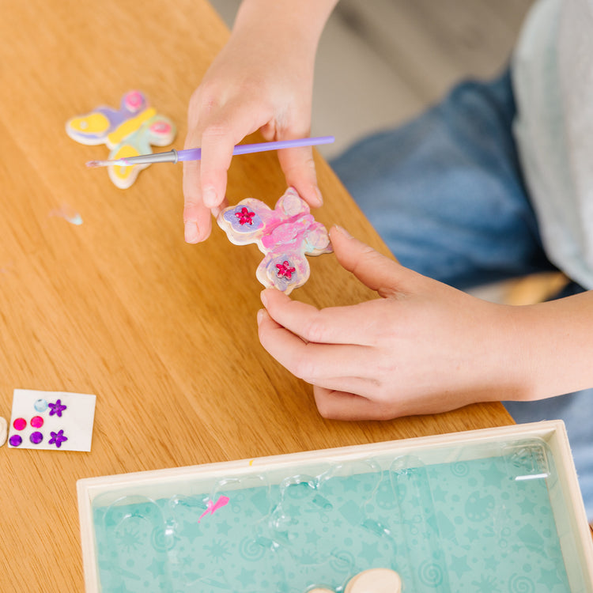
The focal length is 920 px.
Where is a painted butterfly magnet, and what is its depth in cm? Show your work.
Location: (277, 237)
Edges: (234, 205), (309, 267)
Span in the image = √((309 - 234)² + (267 - 205)²) = 97 px
Physical span ≈ 5.1 cm
Distance from the camera = focal length · physical span / span in the image = 920 · 5.1 / 97 = 48.4 cm
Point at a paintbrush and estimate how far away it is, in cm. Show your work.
Location: (198, 152)
Edges: (86, 164), (333, 138)
Span in the image = √((333 - 86)² + (164 - 138)²) = 248 px
Physical span ≈ 13.1 cm
Distance from the camera = focal length · physical span / span in the image = 920 · 13.1 / 248 = 48.6 cm
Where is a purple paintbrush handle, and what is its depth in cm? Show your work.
Location: (258, 147)
Edges: (177, 156), (334, 139)
Span in the image = √((334 - 177)² + (156 - 139)²) = 158 px
Physical span ≈ 8.5 cm
Distance from the camera = focal length · physical span / span in the image = 920 · 8.5 / 158 = 49.5 cm
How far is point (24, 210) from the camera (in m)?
0.501
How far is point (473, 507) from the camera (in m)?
0.433
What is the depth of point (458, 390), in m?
0.463
